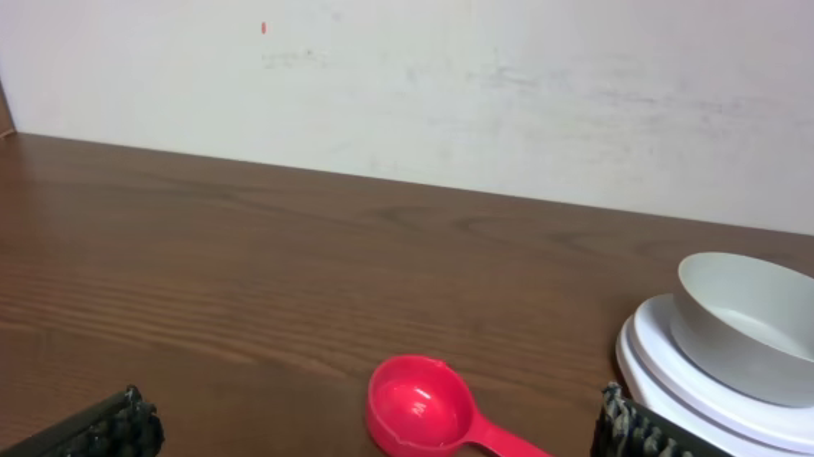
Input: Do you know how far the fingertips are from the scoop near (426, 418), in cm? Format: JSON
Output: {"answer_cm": 21.0}
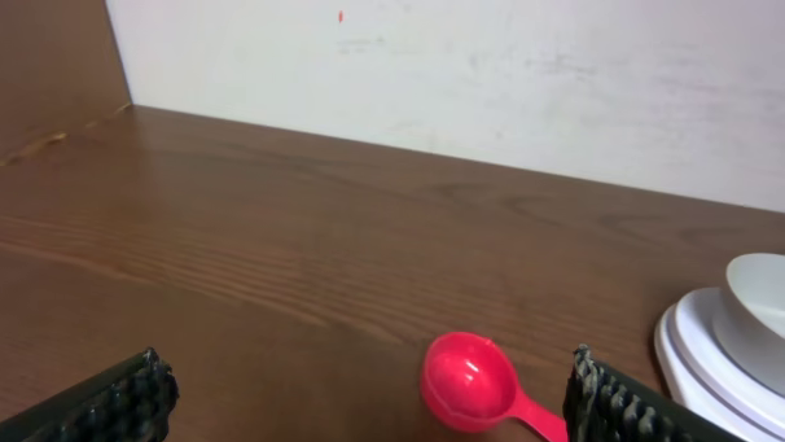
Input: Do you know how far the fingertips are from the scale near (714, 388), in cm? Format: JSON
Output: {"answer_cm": 31.0}
